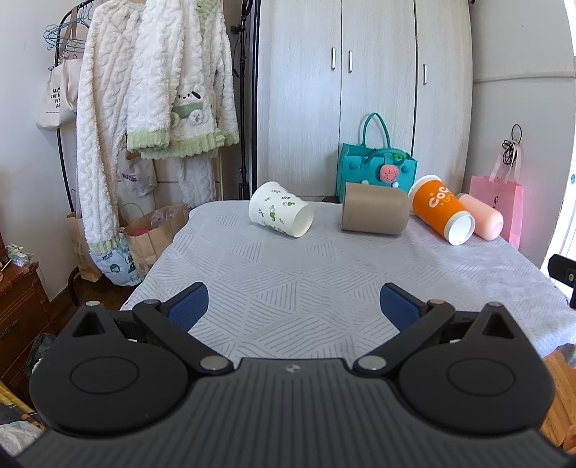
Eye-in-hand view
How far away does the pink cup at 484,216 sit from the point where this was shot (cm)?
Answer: 39.9 cm
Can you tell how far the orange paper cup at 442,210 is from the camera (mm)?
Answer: 399 mm
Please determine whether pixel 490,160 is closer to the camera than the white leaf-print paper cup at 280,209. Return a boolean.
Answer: false
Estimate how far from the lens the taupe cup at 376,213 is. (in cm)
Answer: 38.9 cm
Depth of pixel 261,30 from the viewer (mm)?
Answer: 860 mm
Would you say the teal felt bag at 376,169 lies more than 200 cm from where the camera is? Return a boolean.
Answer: false
